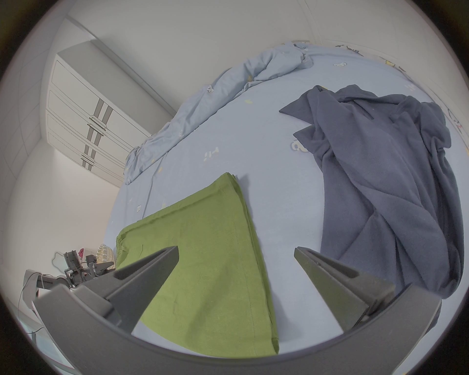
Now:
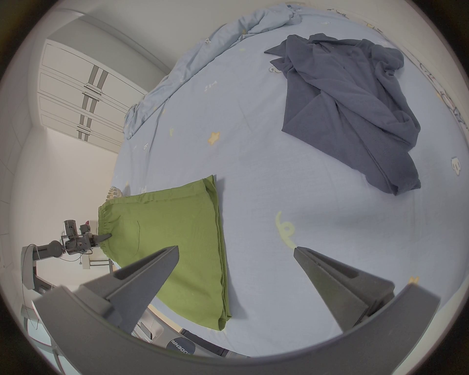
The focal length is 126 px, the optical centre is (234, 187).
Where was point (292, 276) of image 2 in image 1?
out of view
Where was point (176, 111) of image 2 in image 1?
[171, 178]
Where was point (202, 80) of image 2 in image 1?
[202, 142]
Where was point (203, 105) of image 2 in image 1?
[200, 186]
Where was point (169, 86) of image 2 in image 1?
[168, 139]
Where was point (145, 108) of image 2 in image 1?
[144, 157]
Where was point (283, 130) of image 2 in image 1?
hidden
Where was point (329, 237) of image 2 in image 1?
out of view
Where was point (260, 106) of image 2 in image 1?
[281, 222]
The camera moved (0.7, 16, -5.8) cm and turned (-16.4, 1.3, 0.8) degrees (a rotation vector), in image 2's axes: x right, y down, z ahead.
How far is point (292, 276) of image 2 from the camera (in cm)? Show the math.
Same point in image 1: out of view, so can't triangulate
Depth ≈ 13.6 cm
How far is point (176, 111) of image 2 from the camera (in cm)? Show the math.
Same point in image 1: (171, 178)
Lens distortion: too large to triangulate
Depth ≈ 41.7 cm
